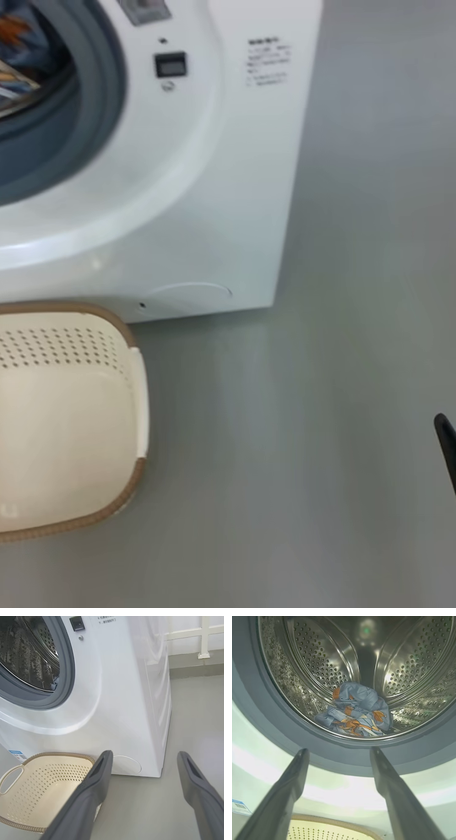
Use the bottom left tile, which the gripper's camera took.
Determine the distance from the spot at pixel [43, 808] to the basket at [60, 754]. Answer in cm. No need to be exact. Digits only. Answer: 20
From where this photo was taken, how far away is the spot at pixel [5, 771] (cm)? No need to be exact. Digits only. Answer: 82
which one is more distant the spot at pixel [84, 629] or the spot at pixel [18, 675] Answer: spot at pixel [18, 675]
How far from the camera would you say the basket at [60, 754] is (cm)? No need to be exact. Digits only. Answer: 57
